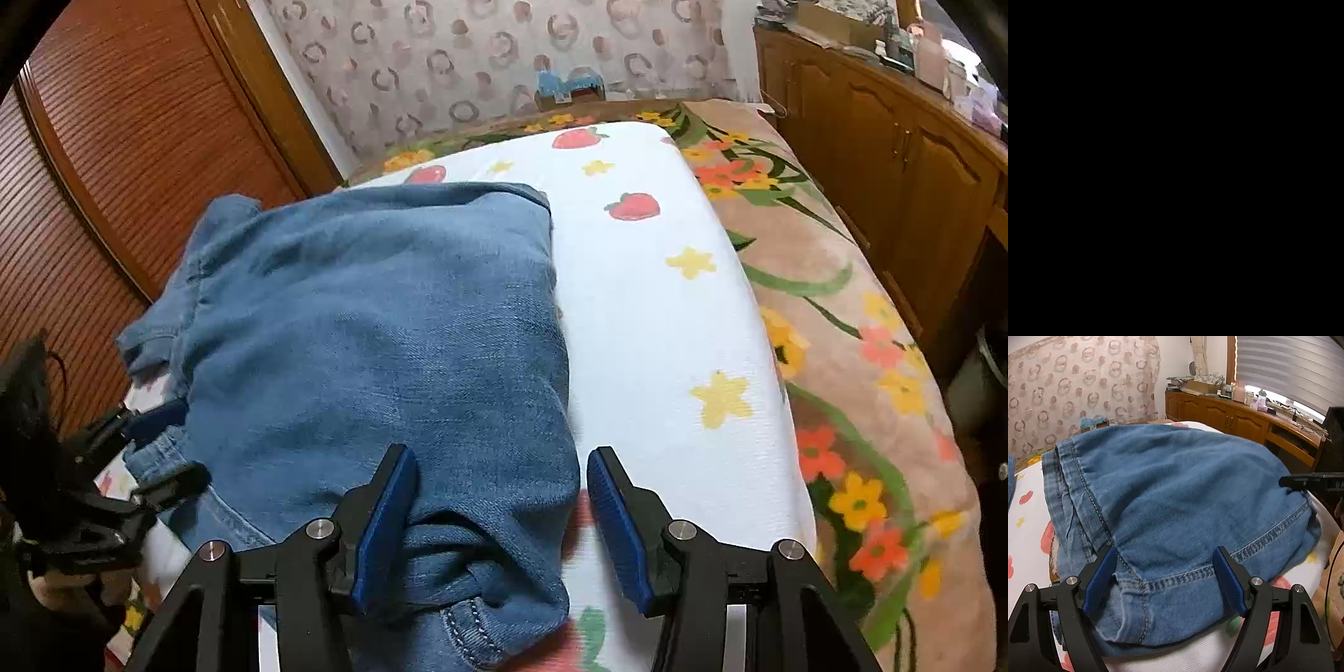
### How far does the spot at (1181, 602) sit from the wooden cabinet at (1233, 419) (centimetres)? No need to be exact. Return JSON.
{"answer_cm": 152}

### How far does the spot at (1213, 533) sit from the spot at (1069, 456) (centimetres)? No need to be exact. Return JSON.
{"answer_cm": 17}

### How far does the spot at (1189, 390) sit from the spot at (1166, 413) (centimetres)? No need to be exact. Return JSON.
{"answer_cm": 60}

